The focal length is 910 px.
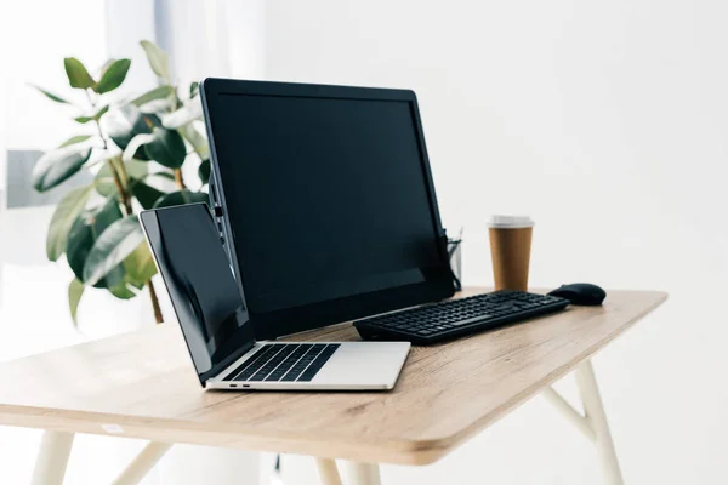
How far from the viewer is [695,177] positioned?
7.69 ft

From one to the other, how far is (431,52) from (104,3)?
0.91m

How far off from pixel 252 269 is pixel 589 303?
640 mm

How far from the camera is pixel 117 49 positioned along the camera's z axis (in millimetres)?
2512

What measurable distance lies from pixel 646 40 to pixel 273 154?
140 cm

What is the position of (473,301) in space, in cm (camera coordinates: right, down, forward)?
(18, 10, 152)

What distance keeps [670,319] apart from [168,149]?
4.44 ft

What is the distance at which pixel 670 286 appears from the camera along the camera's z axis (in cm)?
238

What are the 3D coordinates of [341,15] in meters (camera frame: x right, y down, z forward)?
(-0.07, -0.67, 2.70)

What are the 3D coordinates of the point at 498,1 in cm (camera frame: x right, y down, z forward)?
(37, -67, 253)

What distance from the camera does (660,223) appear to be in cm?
239

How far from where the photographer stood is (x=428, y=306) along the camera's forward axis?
150 cm

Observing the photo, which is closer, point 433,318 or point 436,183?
point 433,318

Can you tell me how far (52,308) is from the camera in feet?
7.41

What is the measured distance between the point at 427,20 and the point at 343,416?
6.40 ft

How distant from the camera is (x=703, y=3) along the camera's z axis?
2314 mm

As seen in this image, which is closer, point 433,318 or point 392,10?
point 433,318

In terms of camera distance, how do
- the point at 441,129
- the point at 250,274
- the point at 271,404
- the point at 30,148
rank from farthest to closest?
1. the point at 441,129
2. the point at 30,148
3. the point at 250,274
4. the point at 271,404

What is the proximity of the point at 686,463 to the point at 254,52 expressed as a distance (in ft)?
5.54

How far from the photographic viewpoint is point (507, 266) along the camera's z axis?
1.77m

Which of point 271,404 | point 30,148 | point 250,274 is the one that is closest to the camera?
point 271,404

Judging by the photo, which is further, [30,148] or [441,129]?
[441,129]

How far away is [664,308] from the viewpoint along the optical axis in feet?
7.86
